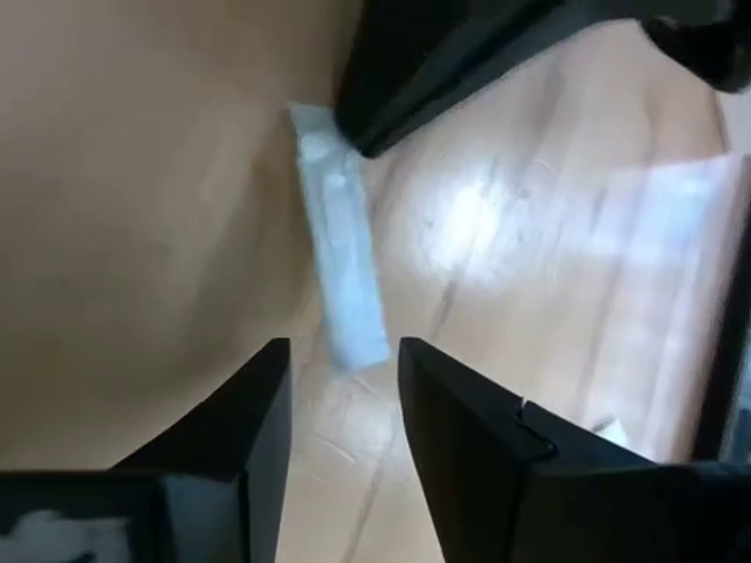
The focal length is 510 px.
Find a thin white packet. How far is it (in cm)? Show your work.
Location: (327, 155)
Endpoints: (319, 107), (363, 367)
Apparent size = √((363 − 319)² + (367 − 107)²) = 264 px
Real size ≈ 6.7 cm
Distance = focal length × real size / apparent size = 510 × 6.7 / 264 = 12.9 cm
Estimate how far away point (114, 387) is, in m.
0.09
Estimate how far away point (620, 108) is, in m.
0.23
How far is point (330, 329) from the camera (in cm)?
12.8
